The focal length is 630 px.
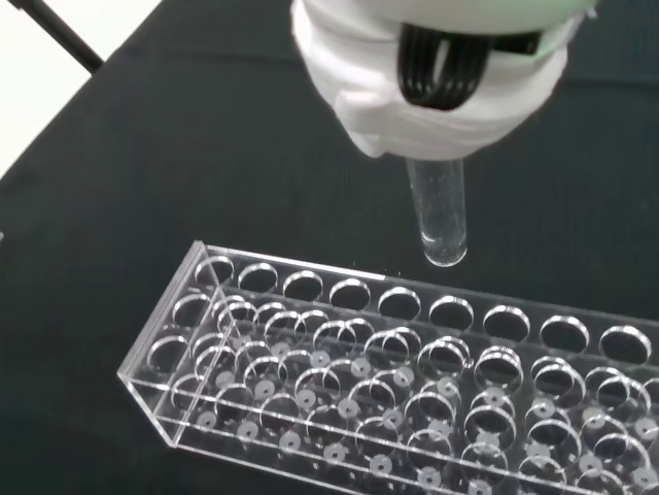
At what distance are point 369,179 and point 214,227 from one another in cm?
11.6

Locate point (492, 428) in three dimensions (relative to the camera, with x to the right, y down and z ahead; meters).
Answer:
(0.081, 0.091, 0.321)

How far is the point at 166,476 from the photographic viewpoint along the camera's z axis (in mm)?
326

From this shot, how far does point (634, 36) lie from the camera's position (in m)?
0.540

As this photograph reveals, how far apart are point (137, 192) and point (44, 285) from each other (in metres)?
0.096

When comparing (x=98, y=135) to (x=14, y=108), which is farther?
(x=14, y=108)

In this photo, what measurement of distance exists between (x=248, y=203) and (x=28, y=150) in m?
0.207

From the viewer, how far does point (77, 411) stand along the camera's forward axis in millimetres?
355

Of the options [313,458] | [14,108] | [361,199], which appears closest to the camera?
[313,458]

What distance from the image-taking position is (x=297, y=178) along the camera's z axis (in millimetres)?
466

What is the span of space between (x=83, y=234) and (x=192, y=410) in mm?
173

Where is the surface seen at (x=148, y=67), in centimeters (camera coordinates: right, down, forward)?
(-17.0, -16.8, 58.8)

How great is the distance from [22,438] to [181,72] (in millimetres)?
352

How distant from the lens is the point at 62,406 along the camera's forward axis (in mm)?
358

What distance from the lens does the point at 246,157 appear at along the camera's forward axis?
488 mm

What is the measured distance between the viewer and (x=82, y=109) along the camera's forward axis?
552 mm

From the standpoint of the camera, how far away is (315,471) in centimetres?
32.0

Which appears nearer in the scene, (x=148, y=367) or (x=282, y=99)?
(x=148, y=367)

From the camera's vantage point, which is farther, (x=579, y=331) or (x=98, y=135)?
(x=98, y=135)

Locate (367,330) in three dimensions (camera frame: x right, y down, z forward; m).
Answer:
(0.020, 0.048, 0.366)

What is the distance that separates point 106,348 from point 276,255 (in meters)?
0.120

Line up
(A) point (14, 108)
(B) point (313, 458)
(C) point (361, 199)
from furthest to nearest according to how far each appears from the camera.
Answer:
(A) point (14, 108) > (C) point (361, 199) > (B) point (313, 458)

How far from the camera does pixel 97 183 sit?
0.485 metres
